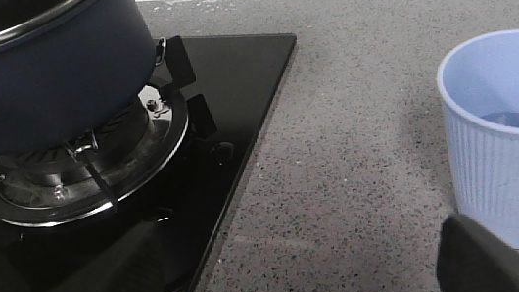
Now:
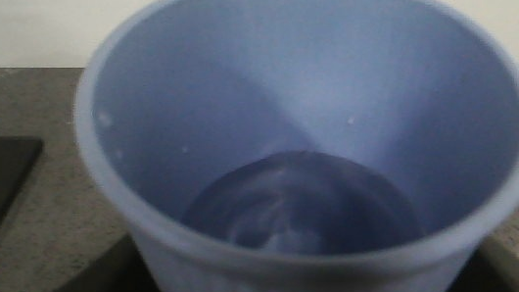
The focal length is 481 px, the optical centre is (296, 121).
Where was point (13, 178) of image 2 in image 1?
[283, 57]
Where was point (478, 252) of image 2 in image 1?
on the gripper
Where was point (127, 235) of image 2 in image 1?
on the gripper
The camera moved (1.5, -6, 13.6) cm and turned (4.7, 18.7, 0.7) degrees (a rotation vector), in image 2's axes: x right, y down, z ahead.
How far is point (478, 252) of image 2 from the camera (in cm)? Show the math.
Same point in image 1: it moves with the camera, so can't triangulate
Estimated depth ~ 9.4 cm
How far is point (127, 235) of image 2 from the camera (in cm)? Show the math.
Same point in image 1: it moves with the camera, so can't triangulate
Estimated depth ~ 10.2 cm
